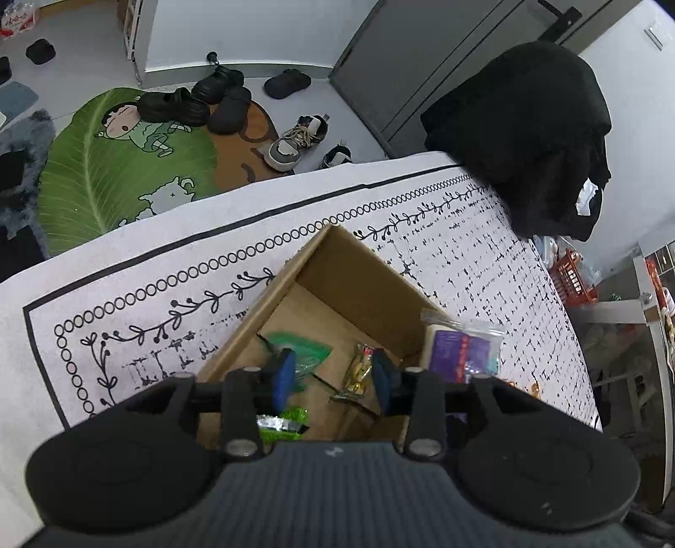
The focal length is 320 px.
deeper object, point (573, 356) vs the dark green foil snack packet seen at (306, 352):
point (573, 356)
z offset the small yellow-wrapped candy seen at (359, 371) from point (75, 369):
10.1 centimetres
open brown cardboard box (x, y):
(359, 270)
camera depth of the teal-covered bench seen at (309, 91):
not in frame
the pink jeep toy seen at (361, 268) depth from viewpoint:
no pink jeep toy in this image
